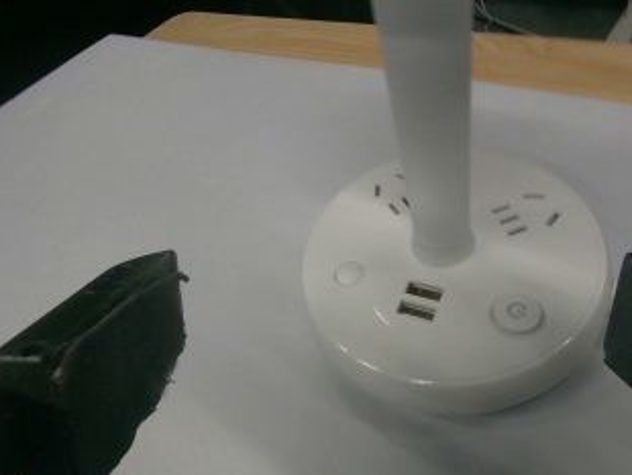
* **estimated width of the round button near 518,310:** 1.5 centimeters.
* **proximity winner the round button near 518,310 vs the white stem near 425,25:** The white stem.
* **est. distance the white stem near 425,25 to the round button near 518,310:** 9.4 centimeters.
